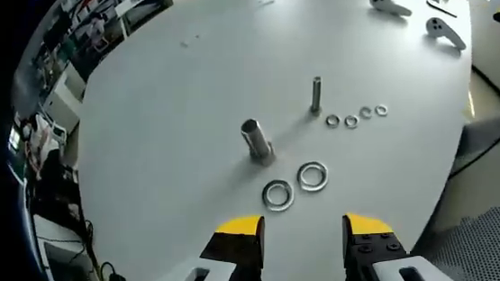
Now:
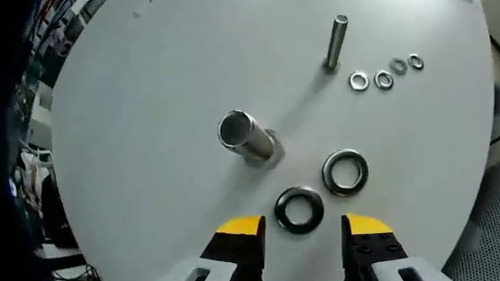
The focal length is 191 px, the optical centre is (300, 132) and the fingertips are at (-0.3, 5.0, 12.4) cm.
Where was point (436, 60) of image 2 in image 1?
[402, 109]
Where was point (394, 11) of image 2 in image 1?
[383, 68]
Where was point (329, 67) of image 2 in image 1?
[313, 110]
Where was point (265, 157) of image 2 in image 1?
[262, 156]
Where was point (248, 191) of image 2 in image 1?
[244, 183]
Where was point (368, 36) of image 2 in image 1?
[351, 88]
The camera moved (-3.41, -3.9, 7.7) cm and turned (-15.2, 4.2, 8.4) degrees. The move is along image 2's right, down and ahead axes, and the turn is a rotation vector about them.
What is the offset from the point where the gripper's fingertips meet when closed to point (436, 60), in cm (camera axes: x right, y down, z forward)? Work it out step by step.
Match in image 1: (402, 109)
Lens distortion: too large to triangulate
Depth ≈ 16.8 cm
Right of the camera ≈ 15.7 cm
Down from the camera ≈ -8.3 cm
From the fingertips = (right, down, depth) - fingertips = (15.7, -8.3, 16.8) - (-0.3, 5.0, 12.4) = (16.0, -13.3, 4.4) cm
Is that point where the fingertips would close? no
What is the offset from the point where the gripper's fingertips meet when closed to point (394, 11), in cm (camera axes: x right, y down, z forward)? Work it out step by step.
Match in image 1: (383, 68)
Lens distortion: too large to triangulate
Depth ≈ 18.6 cm
Right of the camera ≈ 12.0 cm
Down from the camera ≈ -15.5 cm
From the fingertips = (right, down, depth) - fingertips = (12.0, -15.5, 18.6) - (-0.3, 5.0, 12.4) = (12.3, -20.5, 6.2) cm
Is that point where the fingertips would close? no
